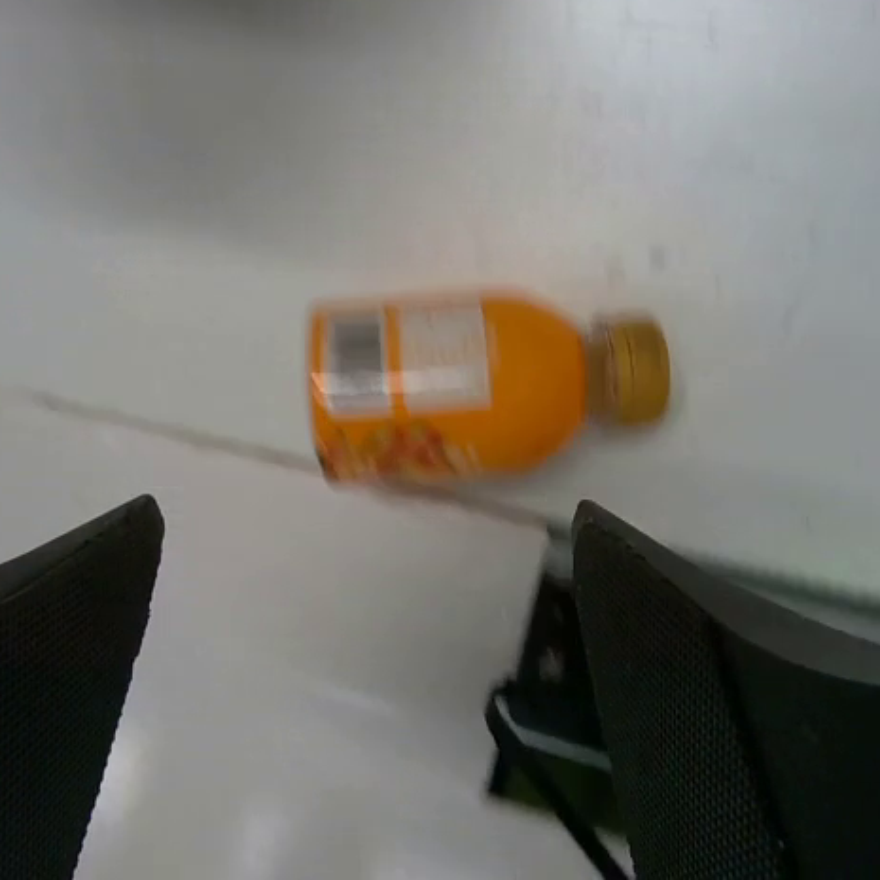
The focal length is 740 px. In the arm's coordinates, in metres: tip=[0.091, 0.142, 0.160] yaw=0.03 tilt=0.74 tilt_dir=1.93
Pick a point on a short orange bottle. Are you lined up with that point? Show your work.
Short orange bottle: pixel (453, 387)
Going straight down, the gripper lands at: (458, 438)
Offset right in the image: about -0.003 m
Offset up in the image: about 0.016 m
Image right, in the arm's axes = (cos(yaw), sin(yaw)) = (cos(0.03), sin(0.03)) = (1.000, 0.030)
Image up, in the arm's axes = (-sin(yaw), cos(yaw)) = (-0.030, 1.000)
Move = offset right * image right + offset up * image up = -0.003 * (1.000, 0.030) + 0.016 * (-0.030, 1.000) = (-0.003, 0.016) m
Target = tip + move = (0.091, 0.142) + (-0.003, 0.016) = (0.088, 0.158) m
Length of the move = sqrt((-0.003)^2 + 0.016^2) = 0.016 m
Lined up (within 0.02 m)? 0.016 < 0.02, so yes
